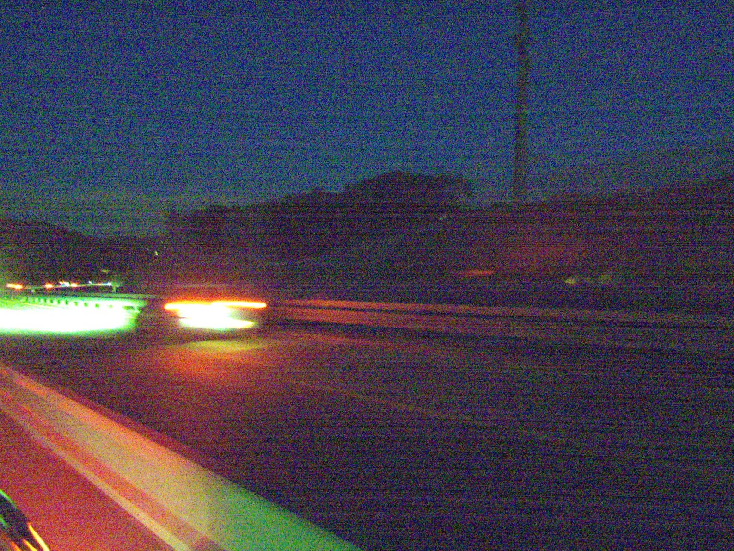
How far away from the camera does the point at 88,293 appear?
25689mm

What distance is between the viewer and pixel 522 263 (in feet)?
248

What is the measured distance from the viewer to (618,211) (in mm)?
75510

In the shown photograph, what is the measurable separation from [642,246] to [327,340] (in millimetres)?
67964

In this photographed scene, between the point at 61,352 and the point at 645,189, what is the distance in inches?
3409

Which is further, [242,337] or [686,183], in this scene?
[686,183]

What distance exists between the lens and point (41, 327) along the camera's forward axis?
15886 mm

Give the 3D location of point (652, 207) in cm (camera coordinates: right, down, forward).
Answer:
(4487, -1041, 7266)

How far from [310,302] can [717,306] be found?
54224 millimetres

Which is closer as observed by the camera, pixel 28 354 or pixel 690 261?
pixel 28 354

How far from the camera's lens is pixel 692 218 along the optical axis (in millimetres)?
66272

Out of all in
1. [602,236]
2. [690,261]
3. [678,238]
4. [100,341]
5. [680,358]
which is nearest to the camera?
[680,358]

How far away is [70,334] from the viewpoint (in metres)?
13.2

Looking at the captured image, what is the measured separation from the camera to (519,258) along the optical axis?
253 ft

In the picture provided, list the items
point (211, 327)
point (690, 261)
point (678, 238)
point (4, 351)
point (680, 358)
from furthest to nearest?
point (678, 238) → point (690, 261) → point (4, 351) → point (211, 327) → point (680, 358)

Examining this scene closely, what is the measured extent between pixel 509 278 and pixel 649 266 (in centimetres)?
1849

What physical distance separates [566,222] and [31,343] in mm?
81372

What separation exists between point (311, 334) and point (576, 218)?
256ft

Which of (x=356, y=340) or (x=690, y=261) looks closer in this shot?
(x=356, y=340)

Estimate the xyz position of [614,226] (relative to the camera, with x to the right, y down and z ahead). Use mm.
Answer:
(38979, -7506, 72743)

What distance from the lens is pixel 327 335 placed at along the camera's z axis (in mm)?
11795

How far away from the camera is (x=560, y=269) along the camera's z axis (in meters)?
69.6

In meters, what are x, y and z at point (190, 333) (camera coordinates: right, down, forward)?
(-3.87, 1.23, 10.07)
